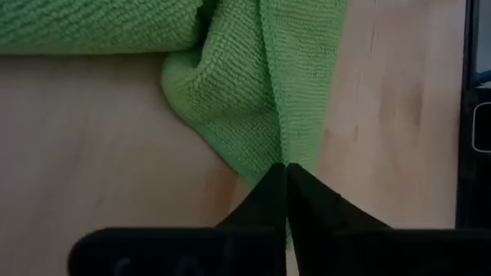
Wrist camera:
In the gripper frame, where vertically is the green cloth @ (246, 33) compared with the gripper's line of pointing? Measure in centimetres. Leave out the unit. Positive means down.

-5.6

How far is the green cloth displaced sideways from the gripper fingers? Measure in centimetres. Leave out the unit. Count right as positive.

-1.6

Estimate how far from the lens the green cloth is. Measure in centimetres. Leave out the unit.

9.5

